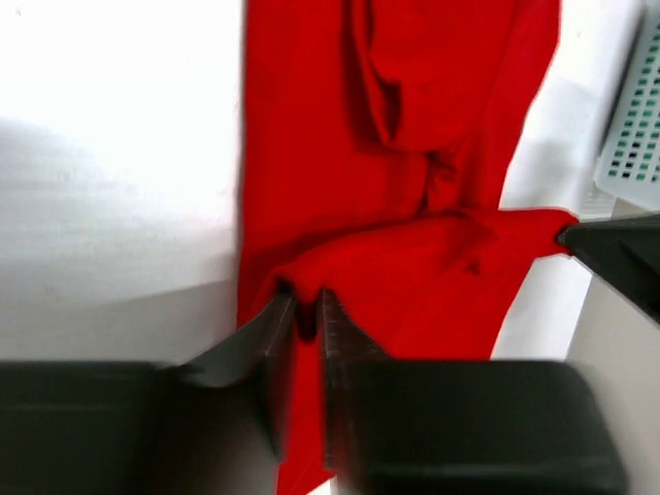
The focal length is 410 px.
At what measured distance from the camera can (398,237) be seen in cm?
21.2

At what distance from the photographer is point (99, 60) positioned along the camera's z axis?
0.111 m

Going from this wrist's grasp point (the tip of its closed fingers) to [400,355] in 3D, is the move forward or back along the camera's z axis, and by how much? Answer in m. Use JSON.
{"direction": "back", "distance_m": 0.066}

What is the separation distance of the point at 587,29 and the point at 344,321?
0.375m

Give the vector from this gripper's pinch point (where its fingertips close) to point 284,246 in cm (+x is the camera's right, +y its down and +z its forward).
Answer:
(-1.1, -1.9, 2.6)

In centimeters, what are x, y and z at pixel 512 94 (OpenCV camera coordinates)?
(12.5, -10.3, 26.4)

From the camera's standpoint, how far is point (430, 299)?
258mm

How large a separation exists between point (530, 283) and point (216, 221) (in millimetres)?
375

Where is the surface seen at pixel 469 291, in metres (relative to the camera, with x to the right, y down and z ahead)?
(0.105, 0.028, 0.288)

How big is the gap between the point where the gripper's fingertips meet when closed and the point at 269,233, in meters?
0.035

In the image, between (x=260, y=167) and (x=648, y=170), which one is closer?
(x=260, y=167)

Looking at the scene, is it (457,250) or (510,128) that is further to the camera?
(510,128)

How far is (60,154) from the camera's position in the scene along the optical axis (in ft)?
0.365

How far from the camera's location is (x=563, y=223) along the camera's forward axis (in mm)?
281

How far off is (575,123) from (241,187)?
365mm

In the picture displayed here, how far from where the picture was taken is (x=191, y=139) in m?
0.135

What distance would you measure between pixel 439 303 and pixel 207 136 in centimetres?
18.9

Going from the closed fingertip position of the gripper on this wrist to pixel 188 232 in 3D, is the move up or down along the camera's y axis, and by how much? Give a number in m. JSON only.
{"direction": "up", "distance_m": 0.023}

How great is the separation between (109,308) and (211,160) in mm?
61

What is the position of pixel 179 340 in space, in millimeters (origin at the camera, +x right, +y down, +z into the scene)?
(-54, 34, 155)

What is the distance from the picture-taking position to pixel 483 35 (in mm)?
217

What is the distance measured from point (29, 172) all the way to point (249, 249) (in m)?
0.077

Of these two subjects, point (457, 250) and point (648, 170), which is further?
point (648, 170)

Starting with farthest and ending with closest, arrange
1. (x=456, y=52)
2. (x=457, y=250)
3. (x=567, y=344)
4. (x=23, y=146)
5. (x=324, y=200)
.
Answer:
(x=567, y=344)
(x=457, y=250)
(x=456, y=52)
(x=324, y=200)
(x=23, y=146)

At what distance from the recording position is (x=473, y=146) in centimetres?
24.9

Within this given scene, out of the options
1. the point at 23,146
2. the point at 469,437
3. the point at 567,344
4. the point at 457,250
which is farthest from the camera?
the point at 567,344

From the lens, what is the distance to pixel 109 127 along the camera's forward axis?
118 mm
